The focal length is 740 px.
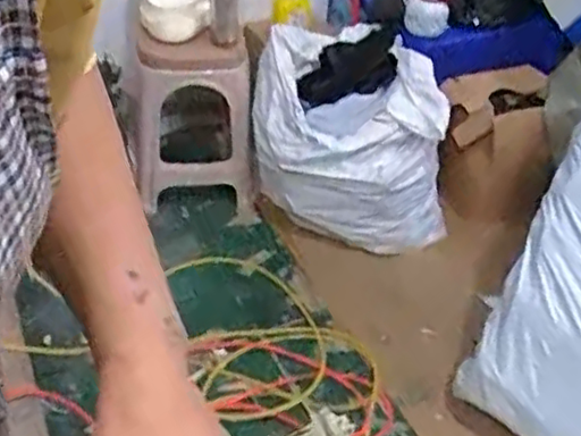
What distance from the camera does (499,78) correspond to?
199.1cm

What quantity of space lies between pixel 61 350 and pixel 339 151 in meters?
0.805

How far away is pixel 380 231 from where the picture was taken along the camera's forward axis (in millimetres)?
1893

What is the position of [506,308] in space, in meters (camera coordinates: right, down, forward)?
(0.428, 0.179, 1.449)

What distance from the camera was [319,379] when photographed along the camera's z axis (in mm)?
1599

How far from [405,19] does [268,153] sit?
517 mm

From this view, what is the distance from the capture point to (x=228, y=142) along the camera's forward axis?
1997mm

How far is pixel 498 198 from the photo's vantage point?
1.870m

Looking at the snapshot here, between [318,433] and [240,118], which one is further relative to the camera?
[240,118]

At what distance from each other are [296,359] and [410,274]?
49.3cm

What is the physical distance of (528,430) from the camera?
1432 millimetres

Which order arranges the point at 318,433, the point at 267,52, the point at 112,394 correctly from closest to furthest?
the point at 112,394, the point at 318,433, the point at 267,52

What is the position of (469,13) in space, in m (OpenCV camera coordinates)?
(0.506, -0.580, 2.073)

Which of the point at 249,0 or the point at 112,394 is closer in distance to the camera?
the point at 112,394

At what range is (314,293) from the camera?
1.791m

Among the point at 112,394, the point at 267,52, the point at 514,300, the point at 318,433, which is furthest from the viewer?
the point at 267,52

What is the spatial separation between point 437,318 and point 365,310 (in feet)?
0.860

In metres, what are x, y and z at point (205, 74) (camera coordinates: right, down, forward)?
(-0.223, -0.380, 1.966)

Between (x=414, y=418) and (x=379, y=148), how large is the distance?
0.641 m

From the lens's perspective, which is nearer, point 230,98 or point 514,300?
point 514,300

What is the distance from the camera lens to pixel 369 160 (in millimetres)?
1874

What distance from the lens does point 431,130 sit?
1.765 metres

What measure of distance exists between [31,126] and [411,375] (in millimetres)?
1462
